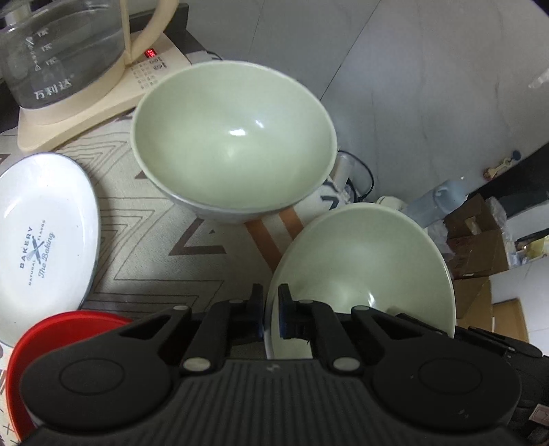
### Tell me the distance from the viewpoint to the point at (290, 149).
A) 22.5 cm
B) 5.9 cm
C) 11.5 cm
A)

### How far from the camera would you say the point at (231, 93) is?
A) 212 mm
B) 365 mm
A)

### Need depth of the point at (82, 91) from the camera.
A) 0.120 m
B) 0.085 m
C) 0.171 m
C)

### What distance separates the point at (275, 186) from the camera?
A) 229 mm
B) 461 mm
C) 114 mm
A)

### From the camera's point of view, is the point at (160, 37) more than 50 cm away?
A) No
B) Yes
A)

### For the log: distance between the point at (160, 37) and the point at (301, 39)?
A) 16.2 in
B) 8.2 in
A)

